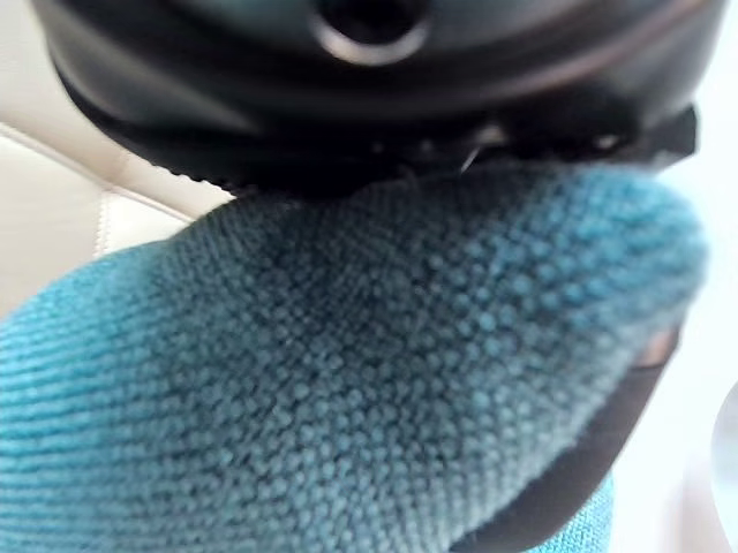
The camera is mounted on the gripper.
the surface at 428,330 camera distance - 50 millimeters
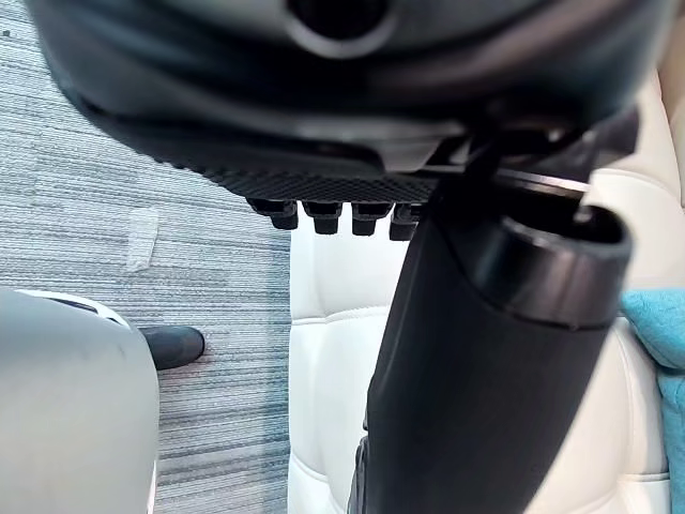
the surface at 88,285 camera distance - 479 millimeters
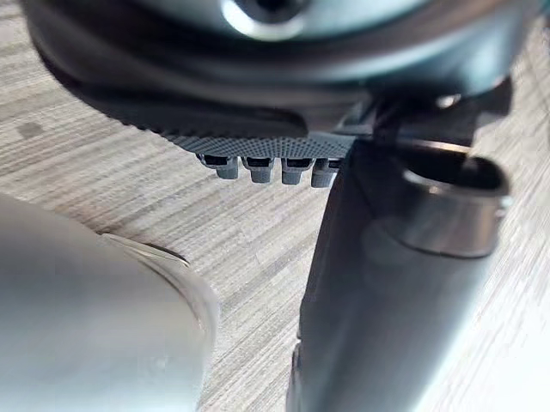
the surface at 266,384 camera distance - 638 millimeters
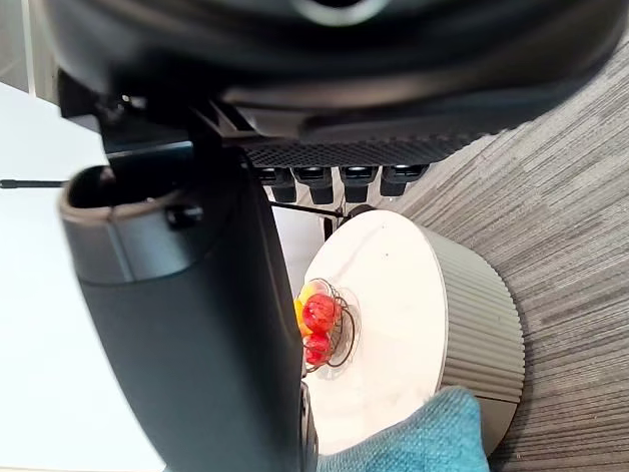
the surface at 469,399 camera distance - 139 millimeters
